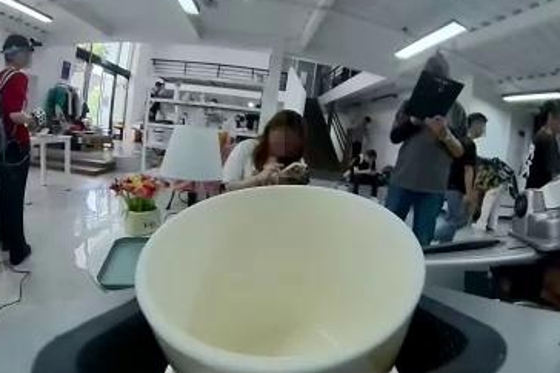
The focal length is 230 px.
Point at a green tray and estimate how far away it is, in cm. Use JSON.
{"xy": [116, 273], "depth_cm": 45.9}
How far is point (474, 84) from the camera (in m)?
3.422
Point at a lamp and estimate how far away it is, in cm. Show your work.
Position in the image: (191, 159)
Edges: (191, 125), (191, 181)
Size in the image = 181 - 125 = 56 px
Actual size ~ 17.1 cm
Distance from the camera = focal length * actual size / size in the image = 230 * 17.1 / 56 = 70.2 cm
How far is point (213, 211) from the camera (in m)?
0.098
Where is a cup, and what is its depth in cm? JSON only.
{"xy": [280, 296], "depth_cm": 9.7}
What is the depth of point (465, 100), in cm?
349.4
